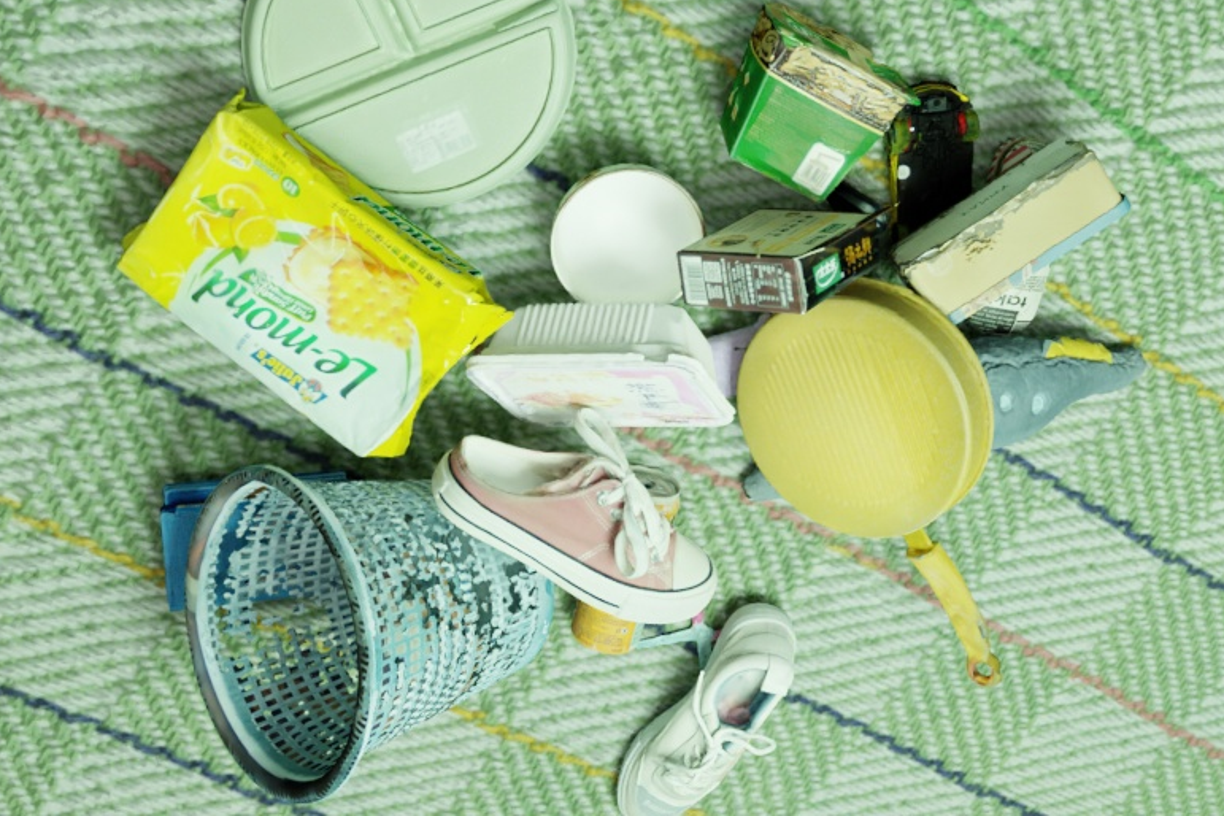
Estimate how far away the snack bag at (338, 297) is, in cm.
100.3
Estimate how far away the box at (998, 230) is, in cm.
108.5
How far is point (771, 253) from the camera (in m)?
1.02
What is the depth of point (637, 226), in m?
1.05
